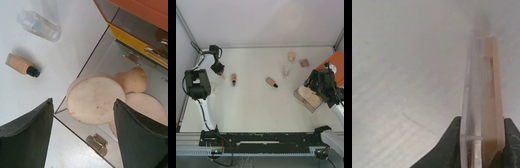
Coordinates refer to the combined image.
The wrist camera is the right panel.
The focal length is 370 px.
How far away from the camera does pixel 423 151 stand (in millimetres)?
194

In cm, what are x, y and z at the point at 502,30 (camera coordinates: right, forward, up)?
(2.9, 15.6, 2.3)

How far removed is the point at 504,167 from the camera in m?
0.092

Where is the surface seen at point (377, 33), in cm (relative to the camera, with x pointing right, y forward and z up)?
(-2.5, 16.1, 2.2)

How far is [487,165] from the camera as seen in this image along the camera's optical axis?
0.112 m

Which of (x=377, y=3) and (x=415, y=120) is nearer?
(x=377, y=3)

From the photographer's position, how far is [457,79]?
17.0 centimetres

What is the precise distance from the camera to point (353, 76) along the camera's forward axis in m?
0.173

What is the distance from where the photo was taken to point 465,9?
0.153 m

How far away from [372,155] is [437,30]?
7.9 cm

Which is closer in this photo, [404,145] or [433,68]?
[433,68]

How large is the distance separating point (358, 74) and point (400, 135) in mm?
39

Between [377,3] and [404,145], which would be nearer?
[377,3]

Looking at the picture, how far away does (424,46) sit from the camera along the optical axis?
163mm

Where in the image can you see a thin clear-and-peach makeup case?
(487, 80)

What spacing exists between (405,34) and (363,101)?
41mm

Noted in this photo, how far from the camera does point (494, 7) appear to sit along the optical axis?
0.498 ft

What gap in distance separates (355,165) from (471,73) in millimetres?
83
